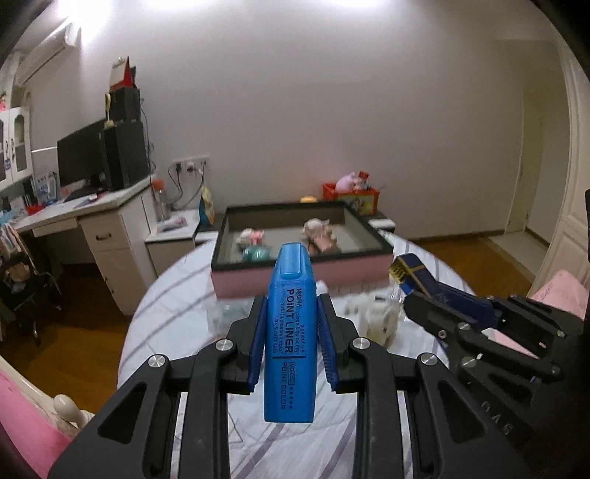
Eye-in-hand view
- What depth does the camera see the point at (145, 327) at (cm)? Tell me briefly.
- About 25.5 centimeters.
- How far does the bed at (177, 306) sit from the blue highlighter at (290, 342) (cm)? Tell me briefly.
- Roughly 26.3 centimeters.
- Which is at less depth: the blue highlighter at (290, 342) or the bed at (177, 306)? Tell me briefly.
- The blue highlighter is closer to the camera.
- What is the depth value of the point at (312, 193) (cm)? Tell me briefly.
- 152.4 centimeters, roughly.
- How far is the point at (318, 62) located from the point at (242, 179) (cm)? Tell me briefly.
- 93.4 centimeters or so.
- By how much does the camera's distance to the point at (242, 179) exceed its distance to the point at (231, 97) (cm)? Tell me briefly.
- The gap is 26.2 centimeters.
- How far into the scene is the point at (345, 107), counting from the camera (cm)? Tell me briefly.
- Approximately 126.7 centimeters.
